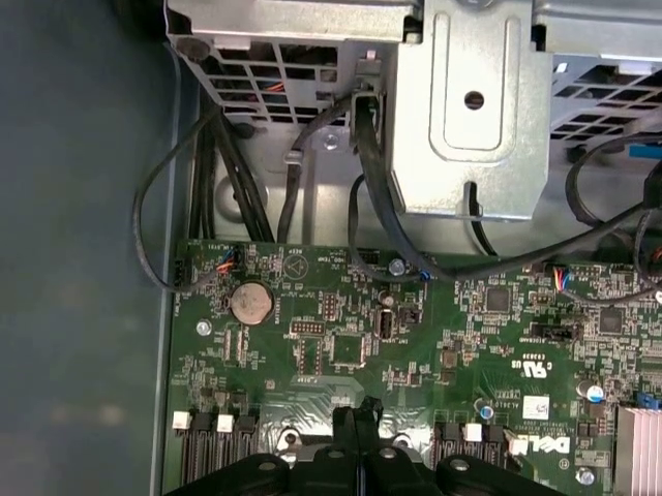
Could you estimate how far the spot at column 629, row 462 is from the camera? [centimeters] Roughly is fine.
20 centimeters.
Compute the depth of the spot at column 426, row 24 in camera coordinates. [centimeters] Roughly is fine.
13 centimeters.
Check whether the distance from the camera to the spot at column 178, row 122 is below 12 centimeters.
Nope.
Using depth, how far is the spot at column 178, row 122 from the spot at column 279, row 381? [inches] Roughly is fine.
5 inches.
